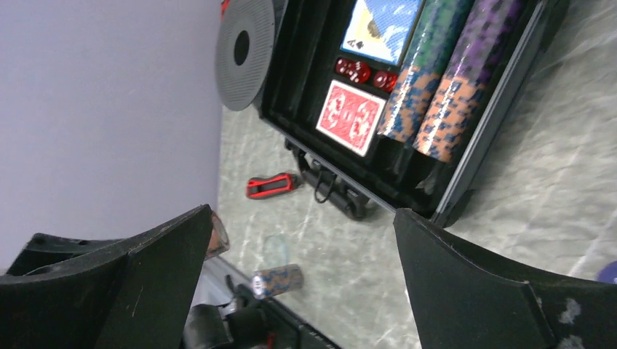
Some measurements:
- How far laterally do the gripper fingers have to travel to be aligned with the spool at (279, 280)? Roughly is fine.
- Left by 4 cm.
- Is the case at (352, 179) to the gripper's left or to its right?
- Right.
- What is the remaining forward travel for the fingers to reach the case? Roughly is fine.
- 13 cm.
- After a 21 cm push forward along its pointing axis, is the end effector still shy of the spool at (279, 280)?
- No.
